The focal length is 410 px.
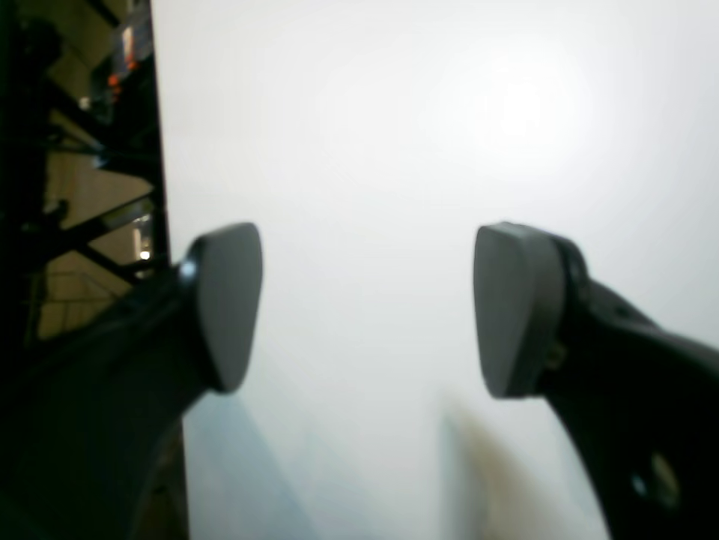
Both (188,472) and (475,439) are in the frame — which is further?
(188,472)

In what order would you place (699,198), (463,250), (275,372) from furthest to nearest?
(275,372), (463,250), (699,198)

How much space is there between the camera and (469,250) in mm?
206

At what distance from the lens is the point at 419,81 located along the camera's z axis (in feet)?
0.752

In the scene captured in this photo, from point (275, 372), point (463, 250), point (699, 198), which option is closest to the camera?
point (699, 198)

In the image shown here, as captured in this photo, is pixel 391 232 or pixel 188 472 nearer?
pixel 391 232

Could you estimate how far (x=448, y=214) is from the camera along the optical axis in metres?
0.215

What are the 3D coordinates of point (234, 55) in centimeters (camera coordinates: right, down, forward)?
(-10.5, -18.0, 34.6)

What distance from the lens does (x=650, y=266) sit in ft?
0.518

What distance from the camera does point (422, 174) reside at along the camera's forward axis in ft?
0.740

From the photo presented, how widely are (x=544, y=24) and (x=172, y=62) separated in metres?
0.363

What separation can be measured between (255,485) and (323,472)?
76 mm

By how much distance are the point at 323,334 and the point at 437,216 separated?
0.351ft

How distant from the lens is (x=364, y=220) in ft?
0.819

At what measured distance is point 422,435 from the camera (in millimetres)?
218

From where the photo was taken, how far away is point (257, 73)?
12.74 inches

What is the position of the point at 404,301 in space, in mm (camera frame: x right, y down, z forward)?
(25, 18, 229)

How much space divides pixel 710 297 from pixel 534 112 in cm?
10.6

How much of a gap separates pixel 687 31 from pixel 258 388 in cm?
31.2

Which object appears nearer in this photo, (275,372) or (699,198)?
(699,198)

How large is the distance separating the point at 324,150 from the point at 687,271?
0.209 m

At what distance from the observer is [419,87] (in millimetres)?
229

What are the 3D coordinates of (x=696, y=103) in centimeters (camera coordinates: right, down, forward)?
(13.0, -6.4, 15.1)
